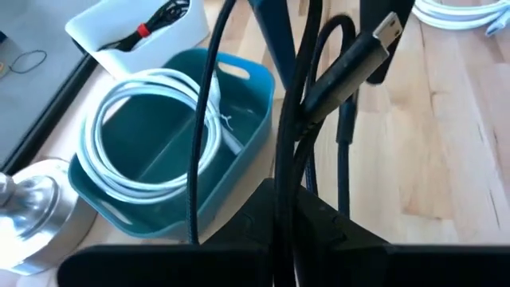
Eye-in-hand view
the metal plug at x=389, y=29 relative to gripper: right: 3.6 cm; up: 6.3 cm; forward: 0.2 cm
